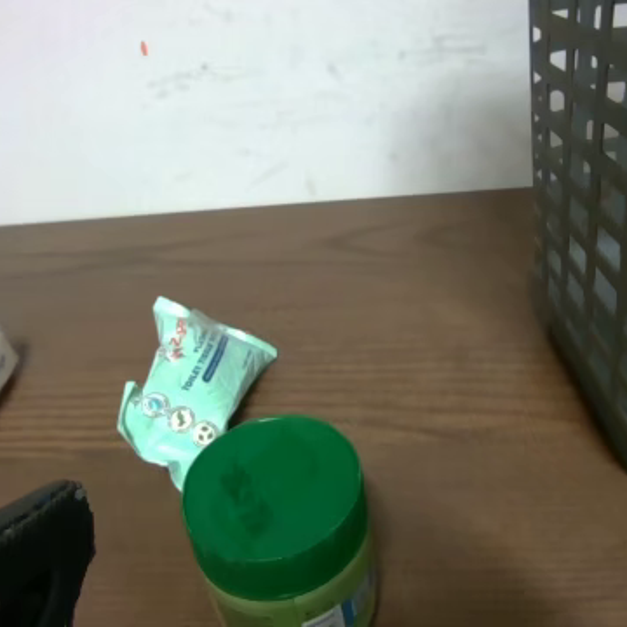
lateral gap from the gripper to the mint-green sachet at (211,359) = left by 88 mm
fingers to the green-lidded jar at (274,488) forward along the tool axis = 84 mm
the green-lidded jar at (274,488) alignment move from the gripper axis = left by 30 mm and down by 74 mm
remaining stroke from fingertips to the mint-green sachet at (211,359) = 220 mm
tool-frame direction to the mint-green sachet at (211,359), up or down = down
